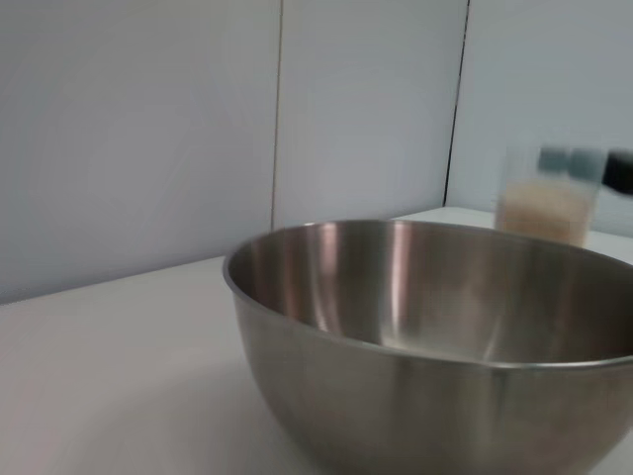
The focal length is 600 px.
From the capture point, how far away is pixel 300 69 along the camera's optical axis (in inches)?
26.30

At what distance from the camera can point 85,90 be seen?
0.493m

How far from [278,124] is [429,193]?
35.5cm

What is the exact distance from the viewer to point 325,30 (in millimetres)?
685

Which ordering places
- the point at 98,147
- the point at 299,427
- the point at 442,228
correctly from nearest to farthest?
the point at 299,427 → the point at 442,228 → the point at 98,147

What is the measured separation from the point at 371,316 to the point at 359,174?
0.414m

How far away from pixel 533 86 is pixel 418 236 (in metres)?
0.549

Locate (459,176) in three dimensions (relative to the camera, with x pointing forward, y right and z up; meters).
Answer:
(0.953, 0.236, 0.100)

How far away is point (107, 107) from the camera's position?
1.671ft

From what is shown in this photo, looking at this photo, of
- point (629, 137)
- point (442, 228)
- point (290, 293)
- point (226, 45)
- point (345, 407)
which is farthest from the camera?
point (629, 137)

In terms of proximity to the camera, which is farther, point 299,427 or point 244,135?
point 244,135

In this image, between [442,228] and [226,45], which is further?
[226,45]

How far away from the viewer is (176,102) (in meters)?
0.558

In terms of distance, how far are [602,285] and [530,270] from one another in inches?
1.92

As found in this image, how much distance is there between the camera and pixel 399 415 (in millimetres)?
211

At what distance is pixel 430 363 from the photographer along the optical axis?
197 mm

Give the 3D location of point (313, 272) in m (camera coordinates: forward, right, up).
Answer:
(0.380, 0.002, -0.021)

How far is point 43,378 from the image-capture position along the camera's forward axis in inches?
14.26

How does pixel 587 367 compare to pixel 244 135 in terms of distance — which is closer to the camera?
pixel 587 367

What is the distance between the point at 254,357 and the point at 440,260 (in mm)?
185

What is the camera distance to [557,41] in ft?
2.699

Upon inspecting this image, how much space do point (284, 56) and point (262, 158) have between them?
11.0 centimetres

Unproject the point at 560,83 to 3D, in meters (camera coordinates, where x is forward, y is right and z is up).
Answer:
(0.828, 0.341, 0.213)
